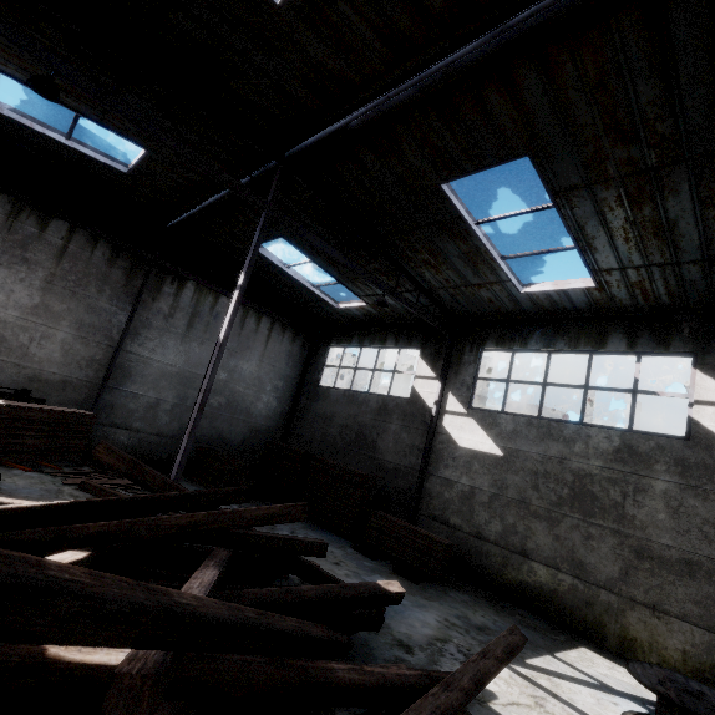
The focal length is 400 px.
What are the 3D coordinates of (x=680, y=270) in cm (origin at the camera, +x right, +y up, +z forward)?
(687, 184, 839)

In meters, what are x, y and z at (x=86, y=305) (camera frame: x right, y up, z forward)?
(-9.11, 1.74, 13.46)

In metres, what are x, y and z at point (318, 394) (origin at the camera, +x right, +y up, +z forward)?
(-1.81, -1.70, 18.43)

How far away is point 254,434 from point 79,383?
7.02 meters

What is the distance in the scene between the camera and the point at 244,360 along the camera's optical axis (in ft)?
57.3

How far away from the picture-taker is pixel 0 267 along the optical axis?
12.0 m

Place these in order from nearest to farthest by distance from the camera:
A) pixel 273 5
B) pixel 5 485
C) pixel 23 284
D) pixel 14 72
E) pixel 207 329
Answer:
pixel 273 5, pixel 14 72, pixel 5 485, pixel 23 284, pixel 207 329

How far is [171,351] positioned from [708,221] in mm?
15960

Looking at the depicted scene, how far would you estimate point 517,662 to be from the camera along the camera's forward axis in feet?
23.0

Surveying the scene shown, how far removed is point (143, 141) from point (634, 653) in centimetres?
1595

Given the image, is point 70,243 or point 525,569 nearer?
point 525,569

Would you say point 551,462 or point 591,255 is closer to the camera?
point 591,255

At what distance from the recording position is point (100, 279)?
44.9ft

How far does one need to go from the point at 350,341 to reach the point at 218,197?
27.6 ft

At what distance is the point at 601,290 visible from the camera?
993 centimetres

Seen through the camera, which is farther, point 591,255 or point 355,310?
point 355,310

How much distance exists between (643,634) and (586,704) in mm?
3311

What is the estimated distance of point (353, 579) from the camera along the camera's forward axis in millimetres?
8907

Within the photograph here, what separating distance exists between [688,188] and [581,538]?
7832 millimetres

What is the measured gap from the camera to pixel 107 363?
45.8 feet

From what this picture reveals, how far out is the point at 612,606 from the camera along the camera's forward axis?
886 centimetres

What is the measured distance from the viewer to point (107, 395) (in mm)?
13998

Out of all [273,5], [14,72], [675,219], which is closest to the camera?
[273,5]
